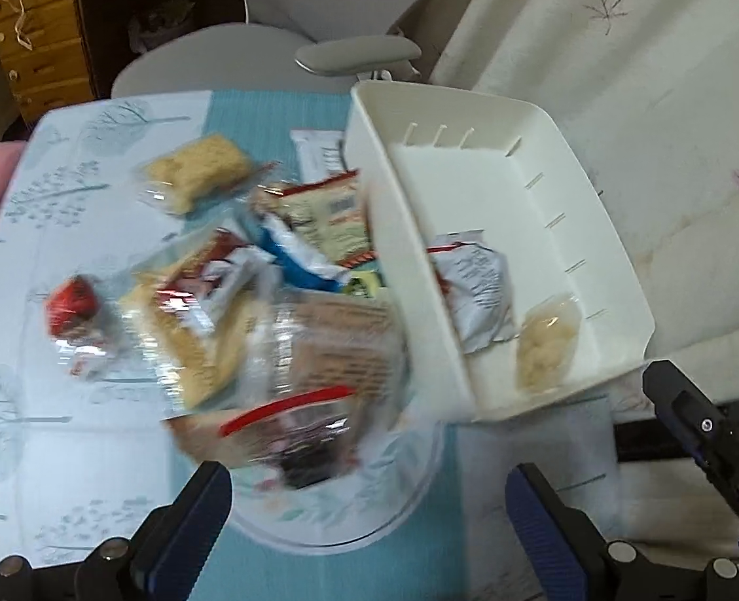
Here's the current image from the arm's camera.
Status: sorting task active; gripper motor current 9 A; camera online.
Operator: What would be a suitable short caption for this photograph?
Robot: Packaged snacks beside a plastic container
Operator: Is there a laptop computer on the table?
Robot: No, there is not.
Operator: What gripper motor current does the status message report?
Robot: 9 A
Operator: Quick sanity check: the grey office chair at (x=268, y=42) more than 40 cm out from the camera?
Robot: yes
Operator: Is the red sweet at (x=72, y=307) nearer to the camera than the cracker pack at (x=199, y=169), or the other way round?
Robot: red sweet
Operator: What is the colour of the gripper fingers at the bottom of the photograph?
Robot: Black
